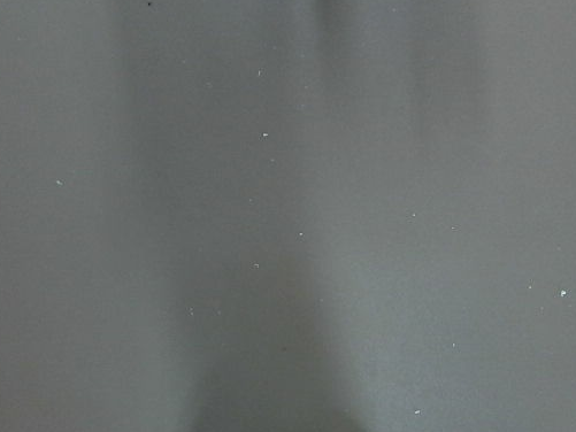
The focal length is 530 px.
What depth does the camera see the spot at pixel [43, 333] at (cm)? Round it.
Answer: Approximately 36 cm.
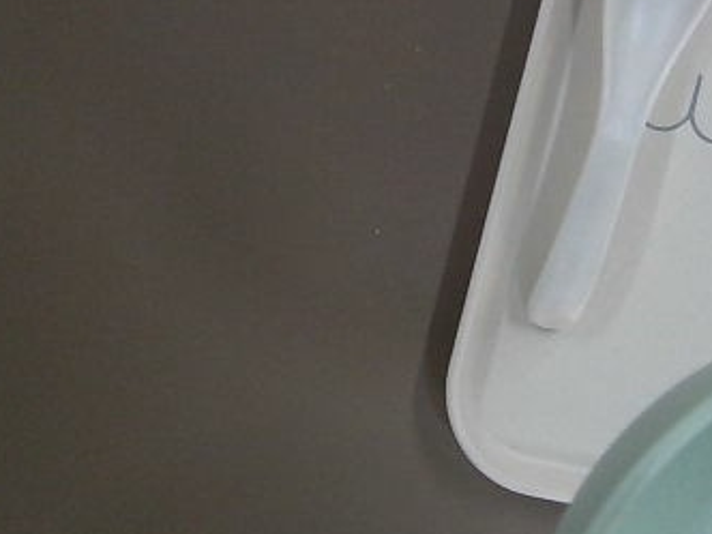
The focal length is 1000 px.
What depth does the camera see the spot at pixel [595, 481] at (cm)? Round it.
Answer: Approximately 18 cm.
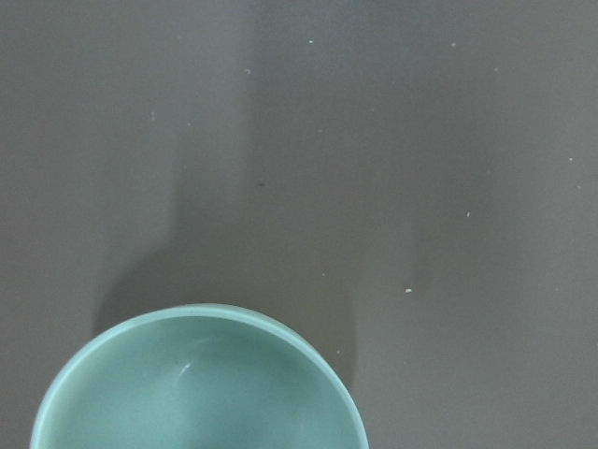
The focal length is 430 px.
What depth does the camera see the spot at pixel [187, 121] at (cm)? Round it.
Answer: Approximately 22 cm.
